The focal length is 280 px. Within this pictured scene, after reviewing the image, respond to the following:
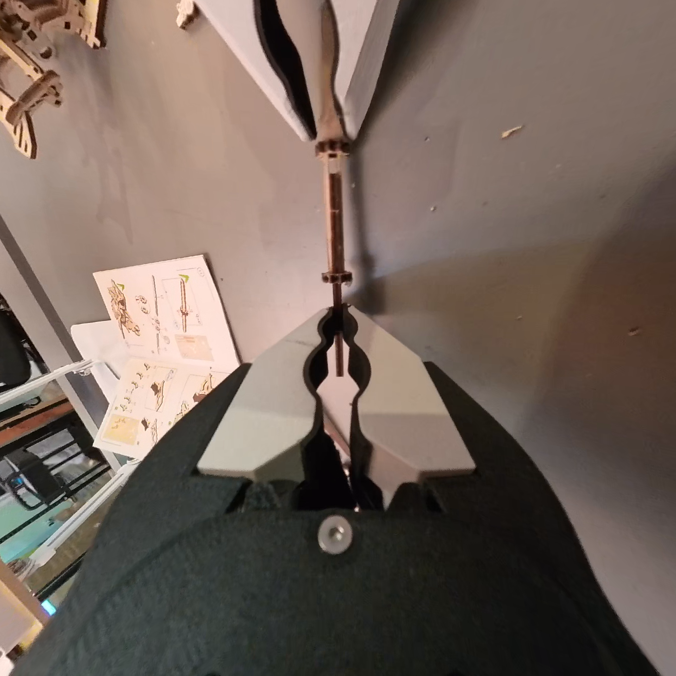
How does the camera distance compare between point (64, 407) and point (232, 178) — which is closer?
point (232, 178)

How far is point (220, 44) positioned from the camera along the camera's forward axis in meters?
0.129

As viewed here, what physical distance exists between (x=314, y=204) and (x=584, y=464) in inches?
6.78

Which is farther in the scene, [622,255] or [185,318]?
[185,318]

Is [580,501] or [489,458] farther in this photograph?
[580,501]

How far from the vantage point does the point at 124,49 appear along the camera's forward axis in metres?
0.154

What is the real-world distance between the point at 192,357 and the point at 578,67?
26.7cm

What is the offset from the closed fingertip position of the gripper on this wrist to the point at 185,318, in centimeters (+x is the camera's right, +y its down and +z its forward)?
(-12.1, 0.0, 7.4)

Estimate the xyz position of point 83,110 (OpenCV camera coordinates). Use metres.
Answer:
(-0.170, -0.151, 0.189)

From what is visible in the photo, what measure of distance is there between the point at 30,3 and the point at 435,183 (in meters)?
0.212

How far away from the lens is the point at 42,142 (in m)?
0.225

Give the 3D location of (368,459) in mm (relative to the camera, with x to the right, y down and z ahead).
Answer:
(7, 30, 70)

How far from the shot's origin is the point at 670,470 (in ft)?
0.365

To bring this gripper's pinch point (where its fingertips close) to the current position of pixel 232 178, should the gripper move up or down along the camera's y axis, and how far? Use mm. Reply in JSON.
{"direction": "up", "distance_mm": 72}

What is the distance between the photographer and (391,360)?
96mm

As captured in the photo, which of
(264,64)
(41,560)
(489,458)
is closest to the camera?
(489,458)

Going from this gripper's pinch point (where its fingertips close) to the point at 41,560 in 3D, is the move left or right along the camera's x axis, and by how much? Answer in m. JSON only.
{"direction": "left", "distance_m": 0.271}

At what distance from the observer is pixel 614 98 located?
0.082m

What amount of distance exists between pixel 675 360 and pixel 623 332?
0.017m

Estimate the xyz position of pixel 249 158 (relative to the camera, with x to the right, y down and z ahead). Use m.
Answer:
(-0.045, -0.092, 0.145)

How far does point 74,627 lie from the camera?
4.3cm

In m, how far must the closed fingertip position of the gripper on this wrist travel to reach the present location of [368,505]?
0.130

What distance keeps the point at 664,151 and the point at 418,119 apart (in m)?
0.074

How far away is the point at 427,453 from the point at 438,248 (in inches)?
3.41

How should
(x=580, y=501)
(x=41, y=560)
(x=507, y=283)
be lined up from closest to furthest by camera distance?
(x=507, y=283)
(x=580, y=501)
(x=41, y=560)

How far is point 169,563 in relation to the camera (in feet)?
0.150

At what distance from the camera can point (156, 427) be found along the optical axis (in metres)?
0.243
